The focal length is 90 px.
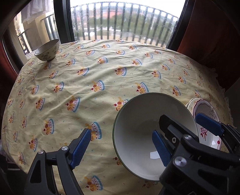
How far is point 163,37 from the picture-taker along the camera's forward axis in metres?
1.485

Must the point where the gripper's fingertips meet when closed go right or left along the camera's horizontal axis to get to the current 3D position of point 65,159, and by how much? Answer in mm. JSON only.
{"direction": "left", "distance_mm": 45}

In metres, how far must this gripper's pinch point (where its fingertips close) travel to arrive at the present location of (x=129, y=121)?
0.018

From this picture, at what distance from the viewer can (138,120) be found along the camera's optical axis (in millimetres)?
141

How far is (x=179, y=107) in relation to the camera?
130 mm

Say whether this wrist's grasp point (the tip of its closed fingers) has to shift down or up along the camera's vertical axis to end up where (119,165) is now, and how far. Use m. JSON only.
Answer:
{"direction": "down", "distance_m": 0.084}

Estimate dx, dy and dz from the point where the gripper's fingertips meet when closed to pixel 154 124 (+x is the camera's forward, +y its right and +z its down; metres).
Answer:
(0.019, 0.059, 0.000)

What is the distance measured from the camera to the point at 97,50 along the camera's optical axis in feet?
1.037

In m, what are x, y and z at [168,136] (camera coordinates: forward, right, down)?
(0.075, 0.045, 0.029)

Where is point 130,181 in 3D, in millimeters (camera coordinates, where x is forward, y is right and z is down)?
(138, 19, 155)

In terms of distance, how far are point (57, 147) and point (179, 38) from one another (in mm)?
816

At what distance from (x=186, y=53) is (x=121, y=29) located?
5.593ft

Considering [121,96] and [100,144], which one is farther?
[121,96]

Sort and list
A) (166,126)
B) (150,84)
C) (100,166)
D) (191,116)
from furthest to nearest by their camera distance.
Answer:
(150,84) → (100,166) → (191,116) → (166,126)

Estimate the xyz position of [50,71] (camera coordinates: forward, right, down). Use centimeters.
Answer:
(25.0, -26.1, -12.3)

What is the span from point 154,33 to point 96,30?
124.3 centimetres

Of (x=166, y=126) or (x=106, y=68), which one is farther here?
(x=106, y=68)

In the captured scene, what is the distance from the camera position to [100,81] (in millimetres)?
240

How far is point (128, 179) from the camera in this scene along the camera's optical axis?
140 millimetres

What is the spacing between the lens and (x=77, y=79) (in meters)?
0.238

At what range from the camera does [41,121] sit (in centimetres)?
17.1

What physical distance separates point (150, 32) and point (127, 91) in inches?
81.37

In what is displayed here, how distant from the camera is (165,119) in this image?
0.093 meters

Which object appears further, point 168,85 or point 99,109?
point 168,85

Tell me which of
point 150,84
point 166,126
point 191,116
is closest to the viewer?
point 166,126

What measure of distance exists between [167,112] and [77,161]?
0.475 feet

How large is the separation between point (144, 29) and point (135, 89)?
2003mm
